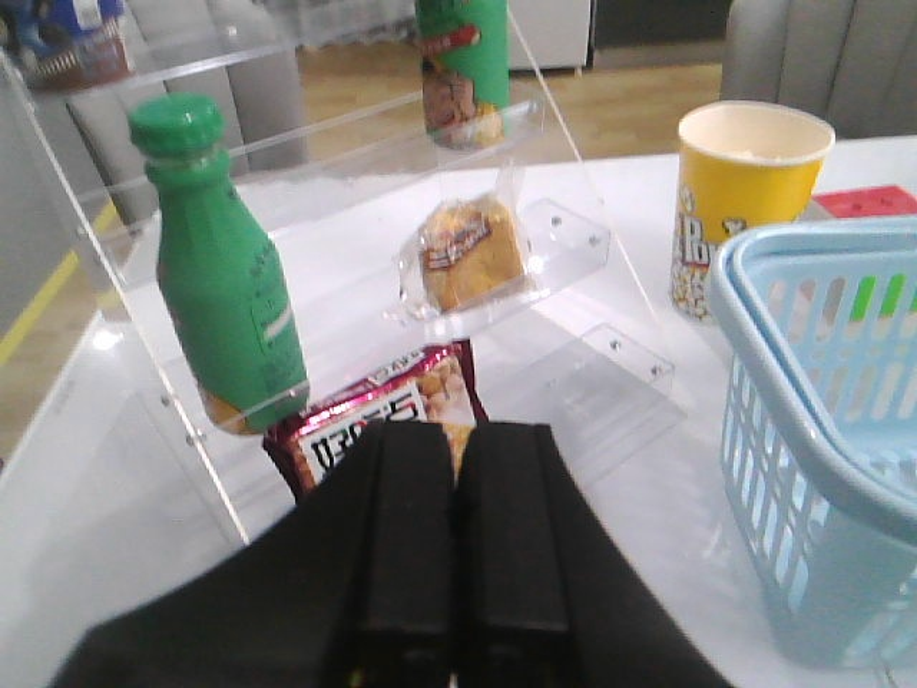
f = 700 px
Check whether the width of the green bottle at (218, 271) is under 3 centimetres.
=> no
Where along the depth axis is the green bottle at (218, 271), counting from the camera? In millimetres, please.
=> 365 millimetres
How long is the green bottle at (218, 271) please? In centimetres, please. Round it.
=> 19 centimetres
